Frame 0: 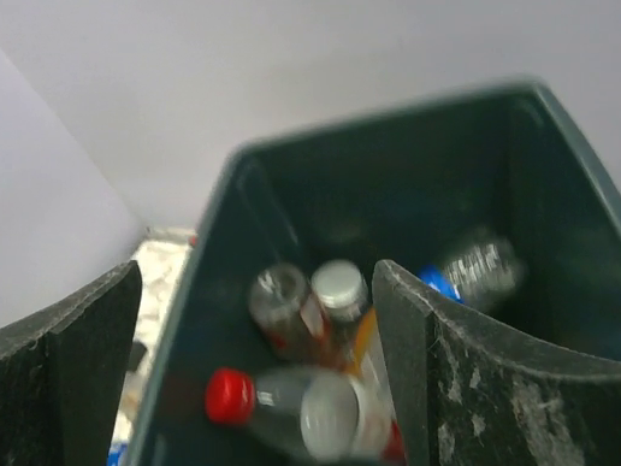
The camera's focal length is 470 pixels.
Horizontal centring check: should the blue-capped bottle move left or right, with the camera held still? left
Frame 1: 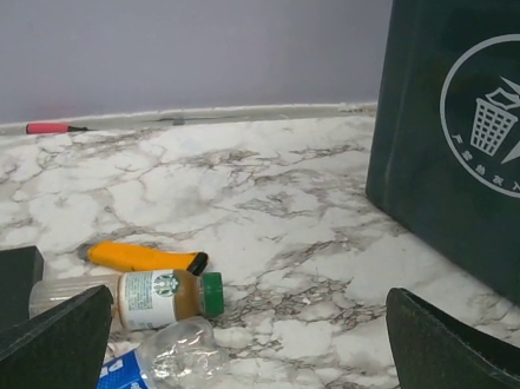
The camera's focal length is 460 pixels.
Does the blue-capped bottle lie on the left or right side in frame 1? left
